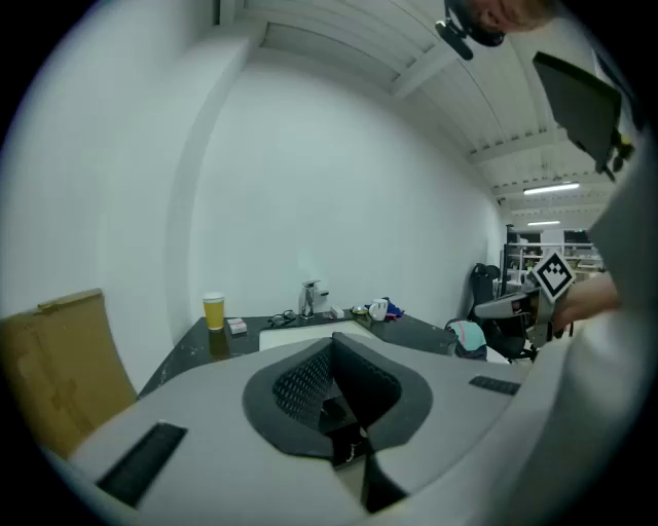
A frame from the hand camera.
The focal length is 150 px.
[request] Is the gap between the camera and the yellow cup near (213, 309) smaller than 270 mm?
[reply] No.
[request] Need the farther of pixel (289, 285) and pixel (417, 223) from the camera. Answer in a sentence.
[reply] Depth comparison of pixel (289, 285) and pixel (417, 223): the farther is pixel (417, 223).
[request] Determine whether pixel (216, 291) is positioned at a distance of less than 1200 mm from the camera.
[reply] Yes.
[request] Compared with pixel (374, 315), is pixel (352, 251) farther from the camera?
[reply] Yes.
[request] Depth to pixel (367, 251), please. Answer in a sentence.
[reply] The scene depth at pixel (367, 251) is 887 mm.
